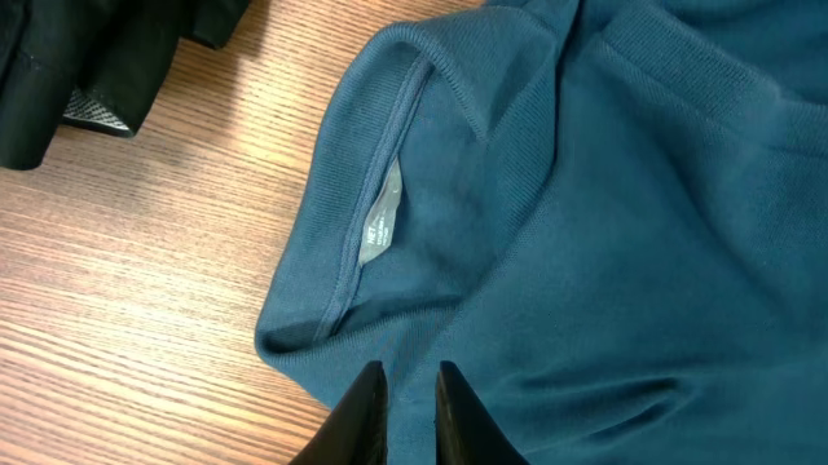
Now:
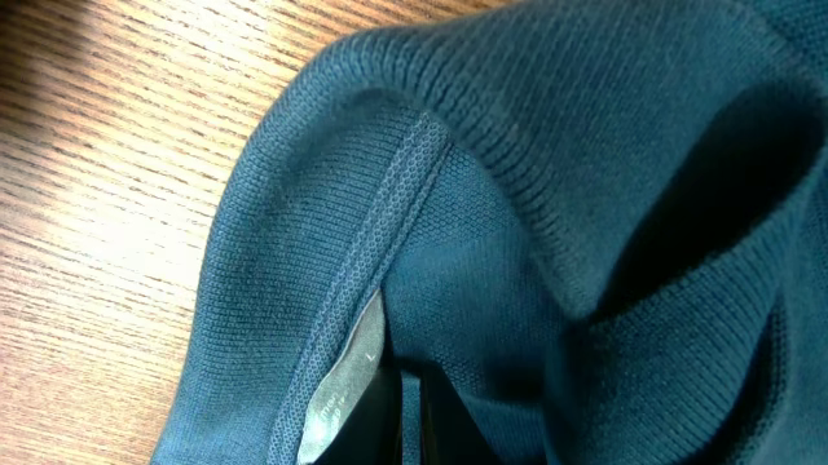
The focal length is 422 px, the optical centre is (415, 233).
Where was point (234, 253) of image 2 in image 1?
[332, 133]
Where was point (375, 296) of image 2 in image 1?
[395, 160]
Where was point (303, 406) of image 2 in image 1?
[361, 224]
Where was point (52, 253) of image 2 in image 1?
[230, 155]
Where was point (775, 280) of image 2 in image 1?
[548, 104]
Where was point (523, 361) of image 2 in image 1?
[472, 193]
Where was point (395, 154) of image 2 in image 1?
[401, 84]
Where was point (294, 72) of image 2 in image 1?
[354, 55]
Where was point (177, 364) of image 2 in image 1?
[288, 220]
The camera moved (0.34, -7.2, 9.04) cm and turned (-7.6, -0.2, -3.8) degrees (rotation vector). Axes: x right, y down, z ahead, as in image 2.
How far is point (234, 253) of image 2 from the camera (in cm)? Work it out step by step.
In image 1: (332, 133)
Lens distortion: small
With the camera's turn undone = (332, 133) rotated by (7.6, 0.2, 3.8) degrees = (339, 66)
Disparity in y = 66 - 253 = -187 px
Pixels from centre = 66 - 233 = -167 px
Depth = (focal length · move down - pixels from centre · move ahead) / disparity = (422 · (-7.2) - (-167) · 9.04) / (-187) = (-3038.4 - (-1509.68)) / (-187) = -1528.72 / (-187) = 8.2 cm
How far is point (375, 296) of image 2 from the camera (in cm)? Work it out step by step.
In image 1: (395, 160)
Lens distortion: small
With the camera's turn undone = (395, 160) rotated by (7.6, 0.2, 3.8) degrees = (403, 100)
Disparity in y = 100 - 296 = -196 px
Pixels from centre = 100 - 233 = -133 px
Depth = (focal length · move down - pixels from centre · move ahead) / disparity = (422 · (-7.2) - (-133) · 9.04) / (-196) = (-3038.4 - (-1202.32)) / (-196) = -1836.08 / (-196) = 9.4 cm
